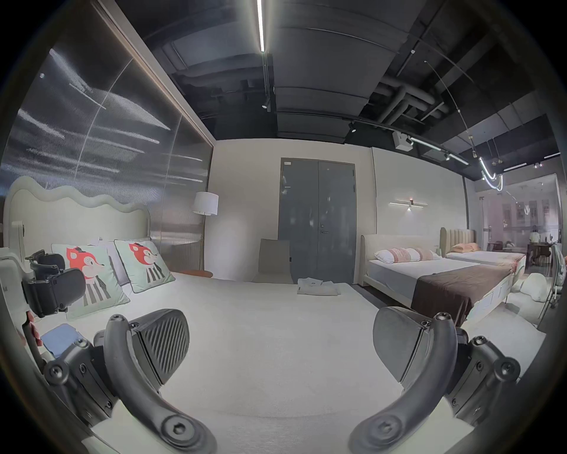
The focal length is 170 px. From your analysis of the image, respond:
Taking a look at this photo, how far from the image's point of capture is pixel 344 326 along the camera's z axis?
659 millimetres

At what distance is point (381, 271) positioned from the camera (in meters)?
2.20

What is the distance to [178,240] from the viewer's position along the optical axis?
6.876 ft

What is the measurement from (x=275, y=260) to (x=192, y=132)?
238.2 cm

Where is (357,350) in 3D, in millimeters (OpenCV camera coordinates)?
(270, 446, 468)

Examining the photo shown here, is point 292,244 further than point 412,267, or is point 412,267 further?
point 292,244

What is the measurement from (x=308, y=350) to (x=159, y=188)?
2139mm

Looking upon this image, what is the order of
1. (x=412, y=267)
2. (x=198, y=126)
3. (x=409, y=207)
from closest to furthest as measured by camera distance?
1. (x=412, y=267)
2. (x=198, y=126)
3. (x=409, y=207)

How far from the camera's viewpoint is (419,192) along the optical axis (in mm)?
2964

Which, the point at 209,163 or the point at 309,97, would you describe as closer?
the point at 309,97

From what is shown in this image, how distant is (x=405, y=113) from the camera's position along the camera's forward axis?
264.3cm

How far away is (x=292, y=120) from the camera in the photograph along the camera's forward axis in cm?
247.0

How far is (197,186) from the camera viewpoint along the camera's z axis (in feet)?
8.51

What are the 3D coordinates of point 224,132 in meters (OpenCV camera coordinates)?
(-1.233, -1.982, 3.004)

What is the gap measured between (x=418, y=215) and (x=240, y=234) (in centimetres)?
376.3

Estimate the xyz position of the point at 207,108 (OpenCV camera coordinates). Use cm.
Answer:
(-177.3, -276.6, 300.2)

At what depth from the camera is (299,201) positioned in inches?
116.96

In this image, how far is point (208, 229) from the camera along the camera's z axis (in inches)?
112.73

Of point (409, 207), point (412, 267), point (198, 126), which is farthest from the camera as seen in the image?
point (409, 207)

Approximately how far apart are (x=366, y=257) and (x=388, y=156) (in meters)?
2.26

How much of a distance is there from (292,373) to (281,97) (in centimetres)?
272.5

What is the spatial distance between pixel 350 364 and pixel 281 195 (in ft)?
9.11
